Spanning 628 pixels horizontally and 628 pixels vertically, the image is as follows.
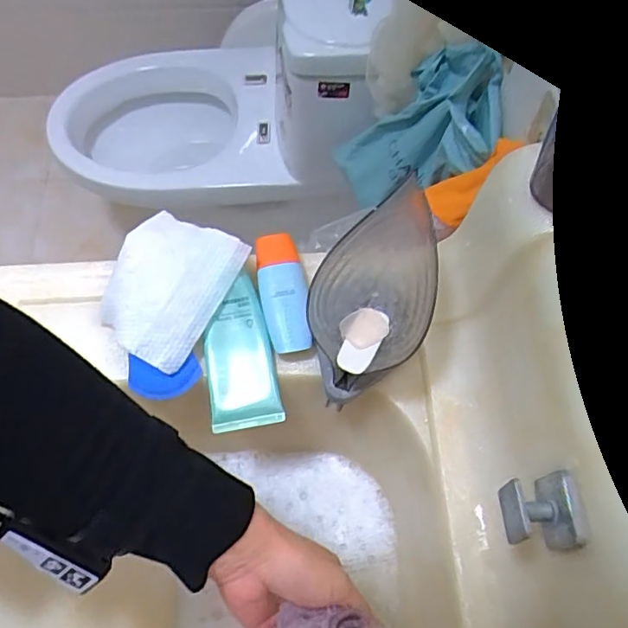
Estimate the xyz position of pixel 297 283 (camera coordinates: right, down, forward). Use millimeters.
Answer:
(-14, -27, 489)

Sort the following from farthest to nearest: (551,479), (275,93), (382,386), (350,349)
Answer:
(275,93), (382,386), (350,349), (551,479)

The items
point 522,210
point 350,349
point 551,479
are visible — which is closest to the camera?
point 551,479

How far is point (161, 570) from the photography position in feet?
1.679

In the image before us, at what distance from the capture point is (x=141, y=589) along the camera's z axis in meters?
0.499

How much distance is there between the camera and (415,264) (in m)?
0.438

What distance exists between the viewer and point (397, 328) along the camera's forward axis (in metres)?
0.440

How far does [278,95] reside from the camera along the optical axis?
1.201 metres

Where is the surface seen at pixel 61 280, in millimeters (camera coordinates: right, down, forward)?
(-234, -31, 522)

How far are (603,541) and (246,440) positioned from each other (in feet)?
1.151

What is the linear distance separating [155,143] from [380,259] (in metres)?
1.091

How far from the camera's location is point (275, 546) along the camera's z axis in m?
0.370

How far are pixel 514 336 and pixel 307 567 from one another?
0.221 metres

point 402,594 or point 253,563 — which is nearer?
point 253,563

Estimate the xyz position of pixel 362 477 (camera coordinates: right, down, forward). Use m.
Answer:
(0.049, 0.164, 0.564)

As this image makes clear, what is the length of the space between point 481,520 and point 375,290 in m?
0.190

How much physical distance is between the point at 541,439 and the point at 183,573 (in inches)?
9.49

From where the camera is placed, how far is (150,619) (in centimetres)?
49.8

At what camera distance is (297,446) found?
578mm

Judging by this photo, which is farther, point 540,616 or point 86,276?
point 86,276

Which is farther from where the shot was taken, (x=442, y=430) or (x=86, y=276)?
(x=86, y=276)

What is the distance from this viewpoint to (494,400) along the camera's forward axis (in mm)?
433

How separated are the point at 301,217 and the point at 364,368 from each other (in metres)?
0.767
